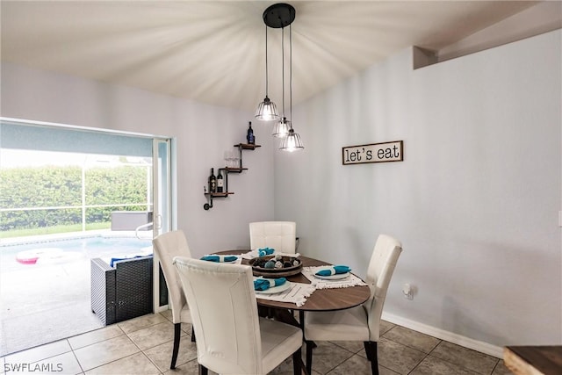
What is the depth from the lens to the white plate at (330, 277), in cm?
203.1
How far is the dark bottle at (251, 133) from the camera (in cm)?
386.7
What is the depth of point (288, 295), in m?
1.74
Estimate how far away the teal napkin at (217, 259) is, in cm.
244.7
